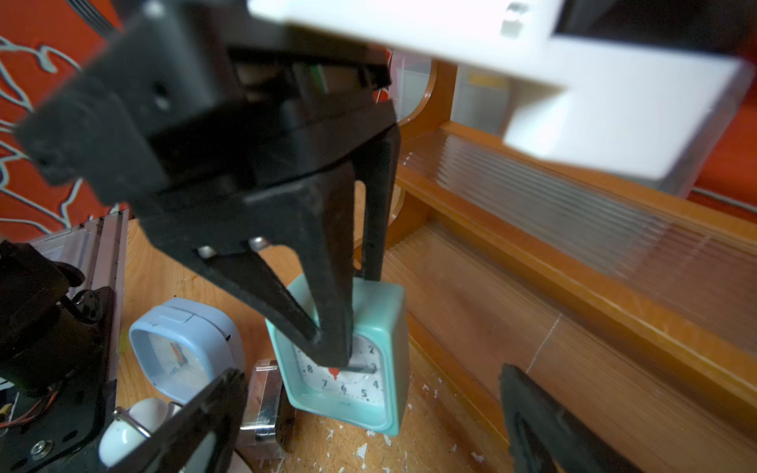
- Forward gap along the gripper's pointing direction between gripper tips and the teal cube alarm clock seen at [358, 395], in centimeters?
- 1.7 cm along the approach axis.
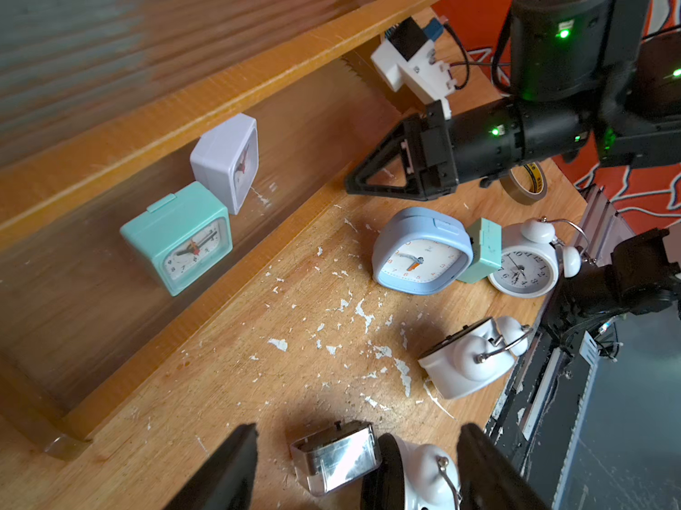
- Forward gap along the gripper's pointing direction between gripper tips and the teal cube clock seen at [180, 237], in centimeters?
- 12.9 cm along the approach axis.
